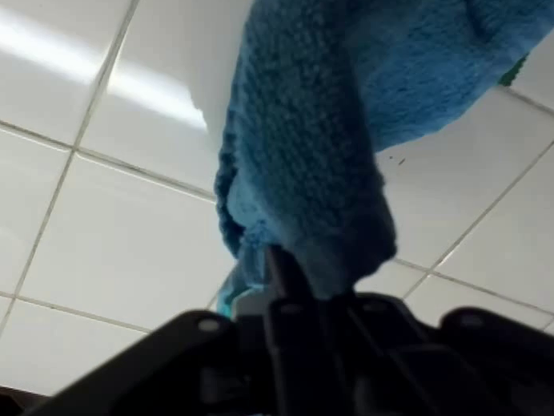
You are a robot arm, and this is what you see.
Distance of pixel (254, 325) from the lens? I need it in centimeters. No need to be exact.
13 centimeters
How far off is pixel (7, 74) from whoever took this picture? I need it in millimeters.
247 millimeters
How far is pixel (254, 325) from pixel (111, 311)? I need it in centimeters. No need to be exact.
25 centimeters
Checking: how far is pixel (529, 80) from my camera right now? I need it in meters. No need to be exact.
0.29 meters
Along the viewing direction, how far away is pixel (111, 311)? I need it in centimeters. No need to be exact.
35 centimeters
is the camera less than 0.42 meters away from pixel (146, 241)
yes
